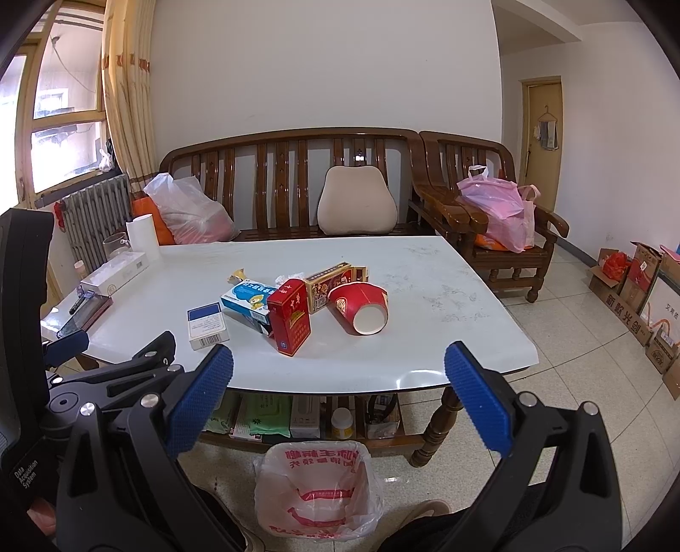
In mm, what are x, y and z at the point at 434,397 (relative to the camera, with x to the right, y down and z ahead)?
(322, 431, 794)

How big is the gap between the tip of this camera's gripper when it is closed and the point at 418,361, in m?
0.22

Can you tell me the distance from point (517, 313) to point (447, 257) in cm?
94.4

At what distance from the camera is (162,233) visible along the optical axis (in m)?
1.01

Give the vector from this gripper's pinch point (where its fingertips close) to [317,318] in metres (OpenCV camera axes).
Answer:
(-0.037, 0.034, 0.266)

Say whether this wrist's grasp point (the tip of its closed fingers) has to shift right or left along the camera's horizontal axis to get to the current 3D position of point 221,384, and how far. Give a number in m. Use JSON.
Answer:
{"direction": "left", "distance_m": 0.053}

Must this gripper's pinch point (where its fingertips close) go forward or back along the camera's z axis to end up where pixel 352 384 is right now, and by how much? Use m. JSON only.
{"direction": "forward", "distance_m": 0.161}

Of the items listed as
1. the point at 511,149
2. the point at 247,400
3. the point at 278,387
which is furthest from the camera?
the point at 511,149

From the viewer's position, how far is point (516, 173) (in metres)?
2.58

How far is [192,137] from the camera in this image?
131.1 centimetres

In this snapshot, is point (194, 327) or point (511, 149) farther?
point (511, 149)

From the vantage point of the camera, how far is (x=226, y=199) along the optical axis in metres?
1.39

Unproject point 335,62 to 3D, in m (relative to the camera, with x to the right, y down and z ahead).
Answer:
(-0.033, -1.242, 1.180)

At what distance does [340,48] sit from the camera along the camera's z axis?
1.14m

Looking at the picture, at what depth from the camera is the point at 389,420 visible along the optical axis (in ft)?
1.66

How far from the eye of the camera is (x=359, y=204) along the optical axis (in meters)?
1.28

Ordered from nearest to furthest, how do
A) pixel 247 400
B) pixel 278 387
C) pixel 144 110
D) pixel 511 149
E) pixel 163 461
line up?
pixel 163 461 < pixel 278 387 < pixel 247 400 < pixel 144 110 < pixel 511 149

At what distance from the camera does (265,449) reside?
520 millimetres

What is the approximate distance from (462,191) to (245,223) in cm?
124.0

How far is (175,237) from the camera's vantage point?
1.05m

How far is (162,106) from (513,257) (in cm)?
226.3

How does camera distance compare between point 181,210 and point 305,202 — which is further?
point 305,202

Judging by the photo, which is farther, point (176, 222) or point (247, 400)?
point (176, 222)

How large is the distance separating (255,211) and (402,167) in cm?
91.1

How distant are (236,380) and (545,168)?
332.4 cm

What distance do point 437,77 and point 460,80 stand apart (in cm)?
16.8

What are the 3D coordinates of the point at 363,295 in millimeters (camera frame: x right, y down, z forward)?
(31, 32, 363)
